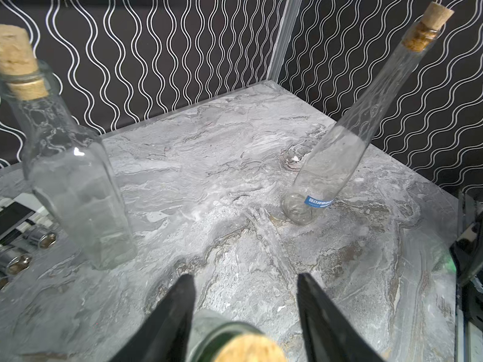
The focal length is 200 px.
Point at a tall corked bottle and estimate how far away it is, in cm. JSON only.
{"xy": [68, 172], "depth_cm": 16.6}
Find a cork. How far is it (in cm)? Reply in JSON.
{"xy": [17, 63], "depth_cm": 12.0}
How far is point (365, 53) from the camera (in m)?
0.630
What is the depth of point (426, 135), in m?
0.611
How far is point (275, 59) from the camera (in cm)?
82.6
